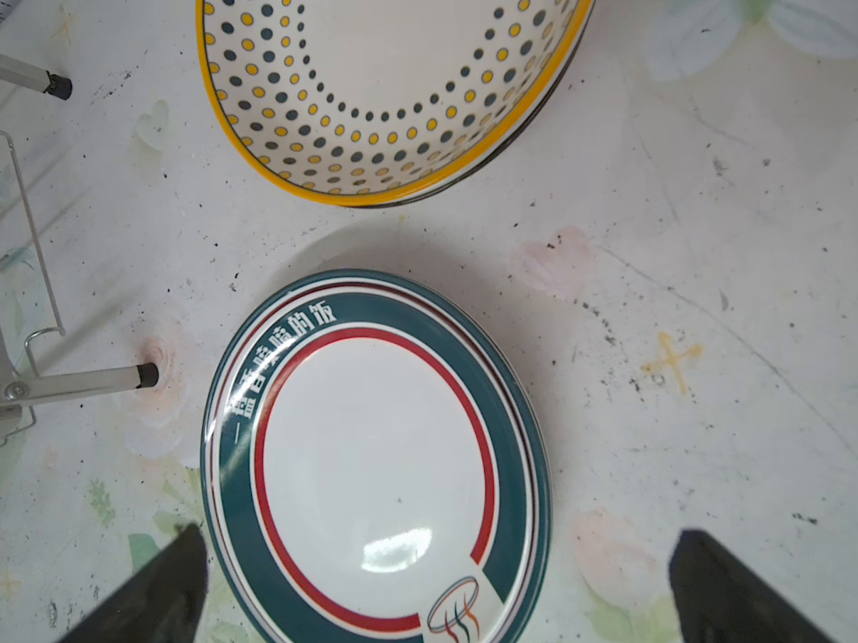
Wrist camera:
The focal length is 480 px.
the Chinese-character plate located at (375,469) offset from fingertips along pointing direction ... 12.7 cm
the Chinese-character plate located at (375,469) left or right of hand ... left
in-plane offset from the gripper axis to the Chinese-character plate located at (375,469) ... 3.2 cm left, then 11.0 cm down
